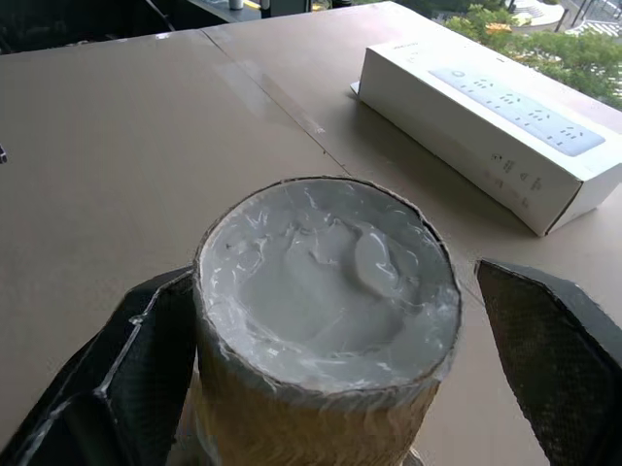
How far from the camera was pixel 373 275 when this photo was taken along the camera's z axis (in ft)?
0.26

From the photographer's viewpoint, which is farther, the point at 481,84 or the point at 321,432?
the point at 481,84

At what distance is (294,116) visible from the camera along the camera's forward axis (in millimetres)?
427

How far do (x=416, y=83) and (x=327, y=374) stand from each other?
37.6 cm

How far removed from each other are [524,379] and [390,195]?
48mm

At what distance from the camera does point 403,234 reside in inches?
3.28

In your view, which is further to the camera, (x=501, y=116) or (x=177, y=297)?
(x=501, y=116)

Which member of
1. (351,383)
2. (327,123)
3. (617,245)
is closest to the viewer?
(351,383)

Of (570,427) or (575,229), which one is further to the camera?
(575,229)

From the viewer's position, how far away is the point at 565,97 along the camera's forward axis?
1.604ft

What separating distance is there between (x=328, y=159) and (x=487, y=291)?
297mm

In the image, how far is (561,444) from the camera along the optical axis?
67 millimetres

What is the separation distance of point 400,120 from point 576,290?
0.37 metres

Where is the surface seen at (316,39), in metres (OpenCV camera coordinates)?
(0.016, -0.300, 0.589)

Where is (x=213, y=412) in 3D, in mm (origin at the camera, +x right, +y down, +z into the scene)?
(-19, 37, 79)

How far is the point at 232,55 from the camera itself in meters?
0.53

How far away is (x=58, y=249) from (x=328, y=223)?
253 millimetres

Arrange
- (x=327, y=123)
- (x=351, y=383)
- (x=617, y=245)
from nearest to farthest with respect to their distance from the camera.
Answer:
1. (x=351, y=383)
2. (x=617, y=245)
3. (x=327, y=123)

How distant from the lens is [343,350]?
68 millimetres

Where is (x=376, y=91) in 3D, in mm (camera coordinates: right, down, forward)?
(80, -159, 431)

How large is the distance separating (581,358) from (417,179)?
312 mm

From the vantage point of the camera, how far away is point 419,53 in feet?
1.32

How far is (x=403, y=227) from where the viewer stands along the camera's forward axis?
3.31 inches
